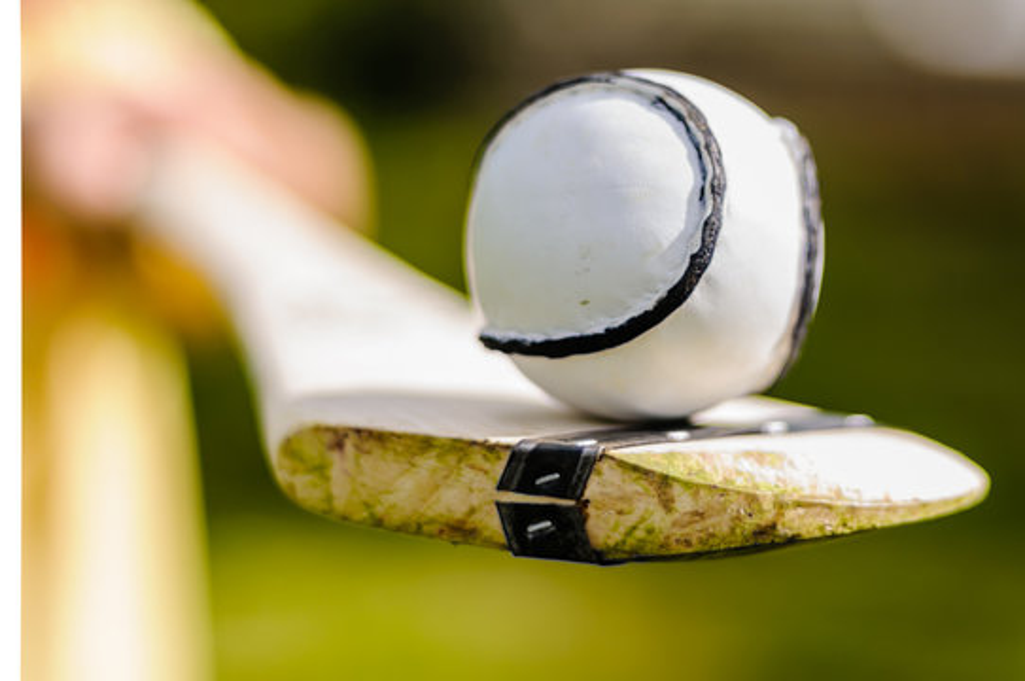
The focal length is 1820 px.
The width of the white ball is 6.9 cm.
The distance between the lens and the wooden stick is 39.1 cm.
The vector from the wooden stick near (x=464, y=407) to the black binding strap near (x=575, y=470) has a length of 6.5 cm.
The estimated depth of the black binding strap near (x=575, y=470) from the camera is 33.0 cm.
